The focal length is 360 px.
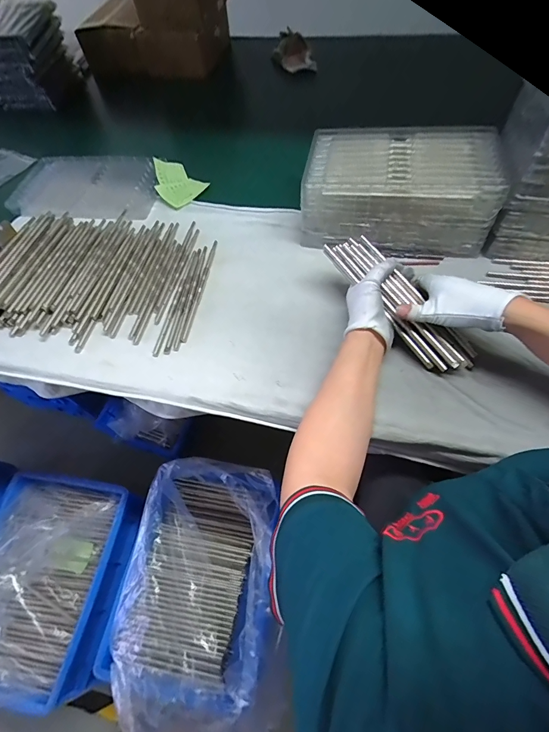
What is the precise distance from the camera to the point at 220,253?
600 millimetres

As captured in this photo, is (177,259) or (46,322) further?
(177,259)

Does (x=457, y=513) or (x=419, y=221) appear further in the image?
(x=419, y=221)

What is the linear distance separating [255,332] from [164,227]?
0.31m

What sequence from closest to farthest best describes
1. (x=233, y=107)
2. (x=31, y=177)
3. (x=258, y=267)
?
1. (x=258, y=267)
2. (x=31, y=177)
3. (x=233, y=107)

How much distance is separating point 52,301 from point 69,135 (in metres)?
0.86

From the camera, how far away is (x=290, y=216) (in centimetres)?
62.8

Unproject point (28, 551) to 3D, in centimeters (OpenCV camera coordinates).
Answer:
(-52.8, 39.8, 76.6)

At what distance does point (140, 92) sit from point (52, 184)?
0.54m

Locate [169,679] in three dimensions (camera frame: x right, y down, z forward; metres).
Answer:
(-0.191, 0.573, 0.652)

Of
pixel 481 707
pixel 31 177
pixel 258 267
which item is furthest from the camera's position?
pixel 31 177

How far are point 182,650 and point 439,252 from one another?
0.85 metres

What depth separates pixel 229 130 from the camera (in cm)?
103.6

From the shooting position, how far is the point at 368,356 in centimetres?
43.1

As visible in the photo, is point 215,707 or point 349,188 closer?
point 349,188

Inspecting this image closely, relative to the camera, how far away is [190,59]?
951 mm

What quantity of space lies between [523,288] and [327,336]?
0.965 ft

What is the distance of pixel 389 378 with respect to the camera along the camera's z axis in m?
0.46

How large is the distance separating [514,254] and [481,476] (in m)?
0.38

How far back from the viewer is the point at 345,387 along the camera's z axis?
39.3 cm

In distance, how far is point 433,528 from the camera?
0.26 meters

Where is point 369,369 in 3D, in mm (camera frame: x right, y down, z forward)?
(114, 4, 428)

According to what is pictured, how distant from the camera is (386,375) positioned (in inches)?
18.06
